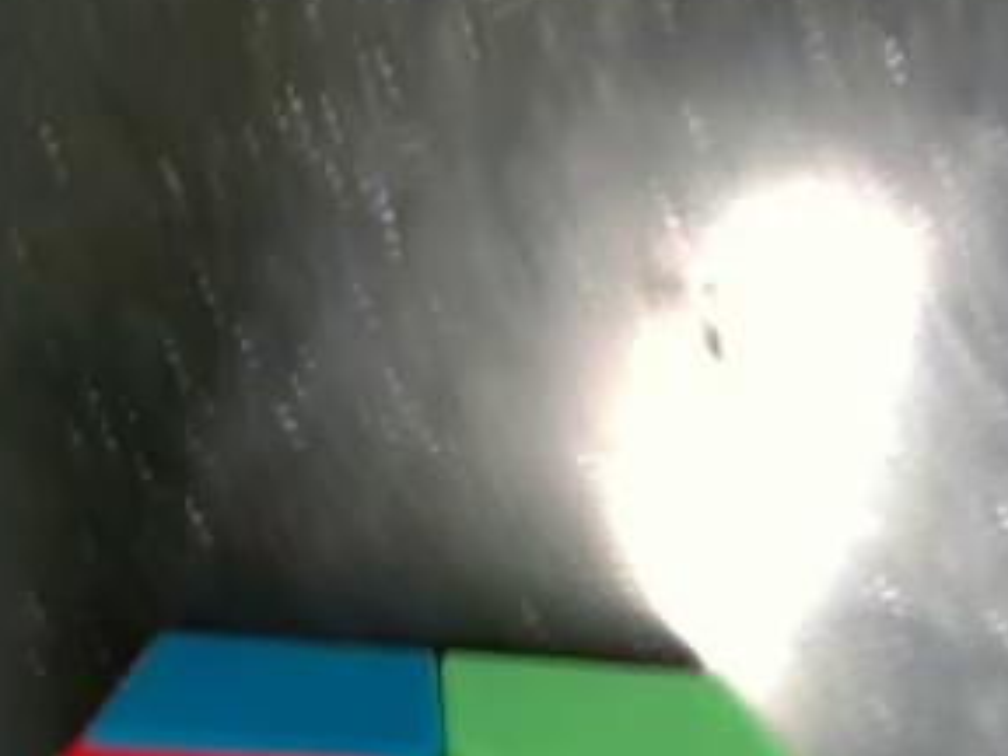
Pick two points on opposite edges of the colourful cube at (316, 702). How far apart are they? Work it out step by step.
True size ≈ 2.5 cm
Endpoints: (125, 684), (439, 715)
Size in the image = √((439 − 125)² + (715 − 684)²) = 316 px
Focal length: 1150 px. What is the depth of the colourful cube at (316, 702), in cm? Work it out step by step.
Distance from the camera = focal length × true size / size in the image = 1150 × 2.5 / 316 = 9.1 cm
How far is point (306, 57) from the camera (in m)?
0.095
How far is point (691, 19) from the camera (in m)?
0.094
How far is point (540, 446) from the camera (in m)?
0.101
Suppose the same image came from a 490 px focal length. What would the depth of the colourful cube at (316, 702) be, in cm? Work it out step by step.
Distance from the camera = focal length × true size / size in the image = 490 × 2.5 / 316 = 3.9 cm
